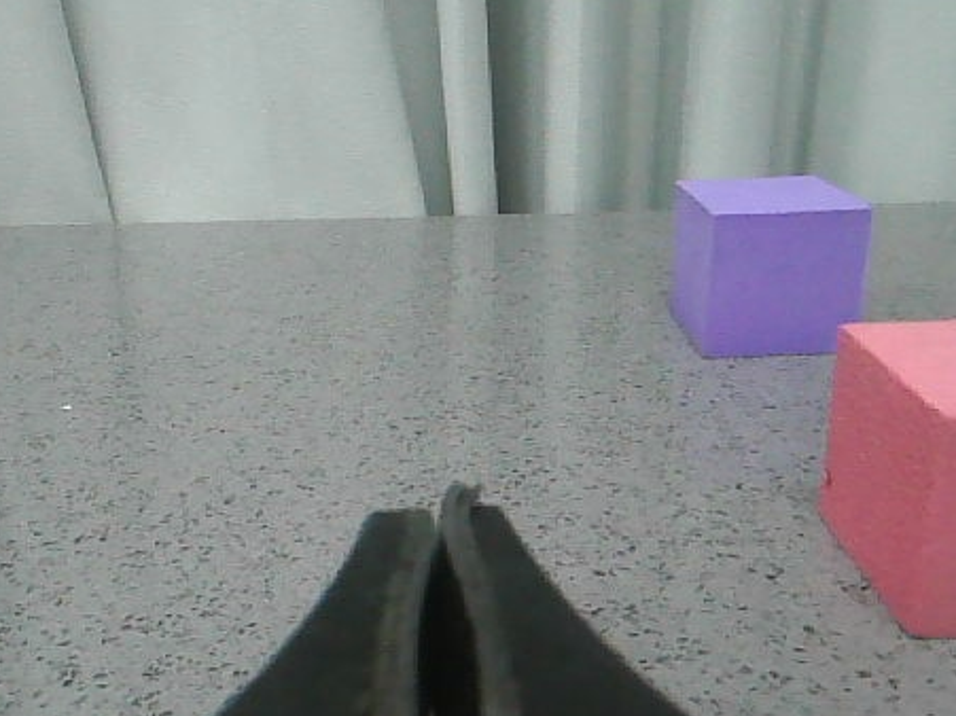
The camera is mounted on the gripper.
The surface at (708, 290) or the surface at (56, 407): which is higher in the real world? the surface at (708, 290)
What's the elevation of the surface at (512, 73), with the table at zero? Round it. 8 cm
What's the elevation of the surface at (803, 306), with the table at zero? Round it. 2 cm
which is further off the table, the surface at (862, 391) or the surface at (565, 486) the surface at (862, 391)
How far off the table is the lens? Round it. 16 cm
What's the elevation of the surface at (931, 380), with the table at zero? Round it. 6 cm
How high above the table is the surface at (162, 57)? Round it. 10 cm
